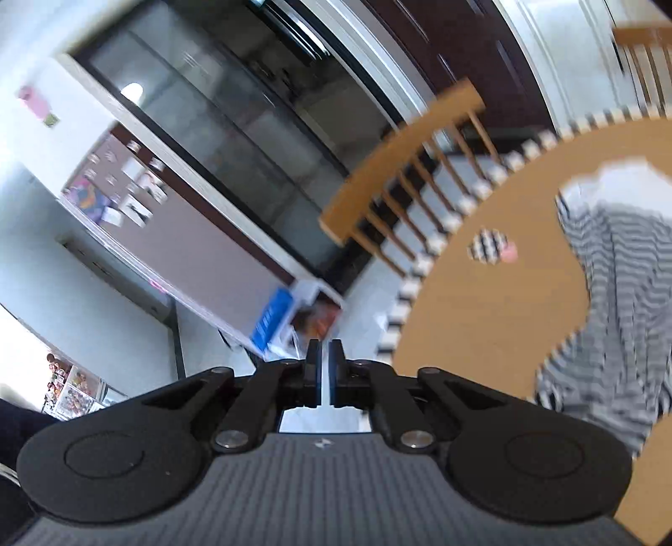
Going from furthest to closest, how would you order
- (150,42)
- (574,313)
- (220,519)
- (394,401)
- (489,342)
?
(150,42) → (489,342) → (574,313) → (394,401) → (220,519)

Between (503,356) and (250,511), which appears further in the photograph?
(503,356)

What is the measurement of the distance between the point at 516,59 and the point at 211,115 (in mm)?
2188

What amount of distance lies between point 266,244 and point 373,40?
157.7 centimetres

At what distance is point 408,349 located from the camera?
1.345 feet

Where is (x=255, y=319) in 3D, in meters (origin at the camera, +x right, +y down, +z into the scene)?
(-0.443, 0.280, 1.977)

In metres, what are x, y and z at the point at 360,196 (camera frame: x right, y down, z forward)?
(0.073, -0.159, 0.608)

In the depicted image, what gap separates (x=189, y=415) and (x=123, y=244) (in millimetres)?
1892

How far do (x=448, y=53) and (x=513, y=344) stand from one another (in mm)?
1985

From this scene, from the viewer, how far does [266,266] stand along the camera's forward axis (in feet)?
6.469

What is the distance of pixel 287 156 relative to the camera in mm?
2399

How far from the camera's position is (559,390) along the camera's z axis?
0.232 metres

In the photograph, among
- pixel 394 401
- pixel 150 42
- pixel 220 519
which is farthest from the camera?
pixel 150 42

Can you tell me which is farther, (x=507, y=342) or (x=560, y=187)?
(x=560, y=187)

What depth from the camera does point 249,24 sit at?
2.009 m

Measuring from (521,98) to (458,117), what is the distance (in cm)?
139.3

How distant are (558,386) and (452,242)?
28.9cm

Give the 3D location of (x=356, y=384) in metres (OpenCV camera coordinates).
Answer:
(0.010, 0.034, 0.094)

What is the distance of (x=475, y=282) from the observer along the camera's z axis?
397mm

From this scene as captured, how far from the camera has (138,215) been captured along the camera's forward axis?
1.573m

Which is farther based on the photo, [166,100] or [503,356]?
[166,100]

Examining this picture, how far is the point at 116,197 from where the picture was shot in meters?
1.493

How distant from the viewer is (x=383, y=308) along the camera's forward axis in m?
1.665
